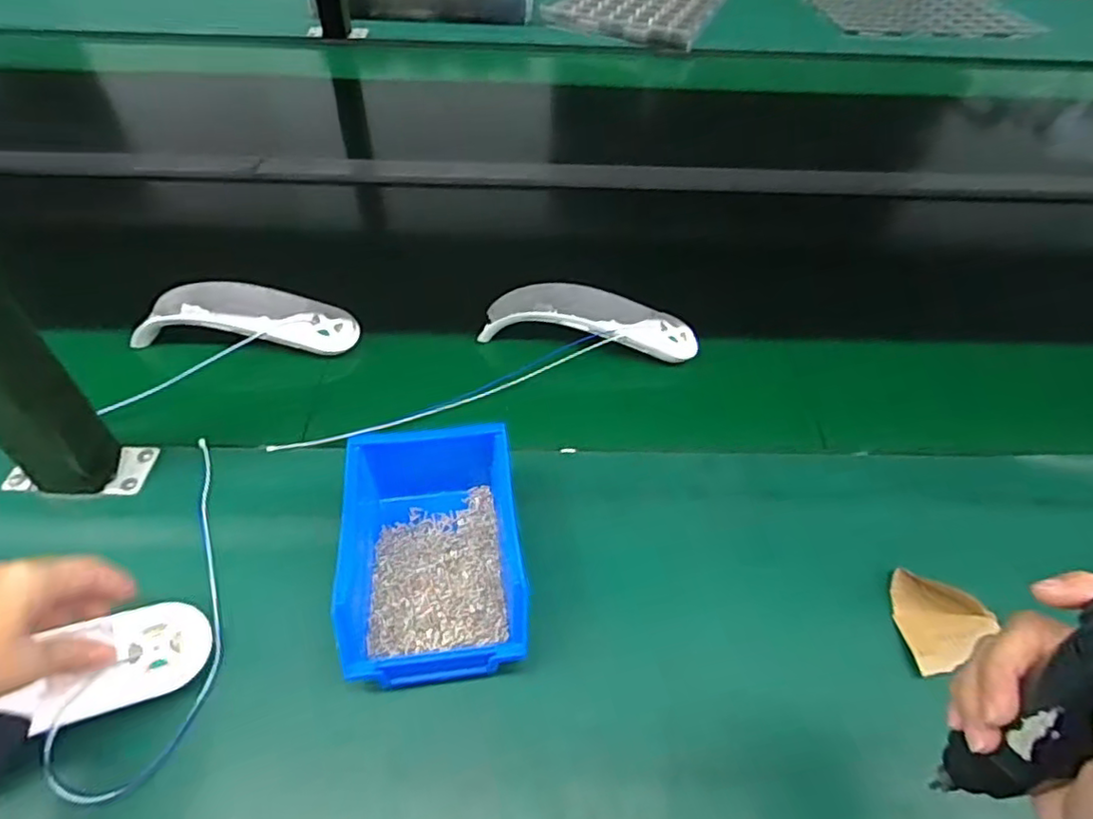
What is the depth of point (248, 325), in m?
0.554
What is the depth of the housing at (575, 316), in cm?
59.3
